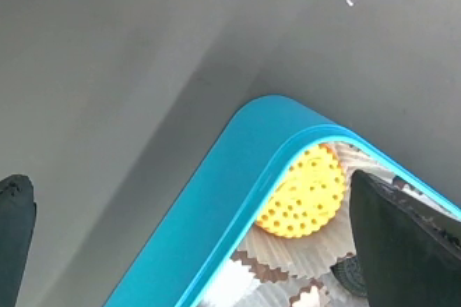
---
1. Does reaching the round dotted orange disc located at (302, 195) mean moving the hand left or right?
right
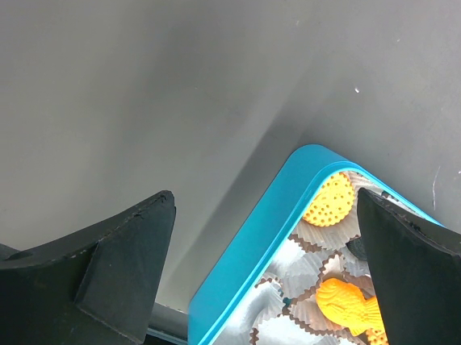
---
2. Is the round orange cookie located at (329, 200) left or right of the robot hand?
right
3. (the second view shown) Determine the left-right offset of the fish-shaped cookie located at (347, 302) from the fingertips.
69 millimeters right
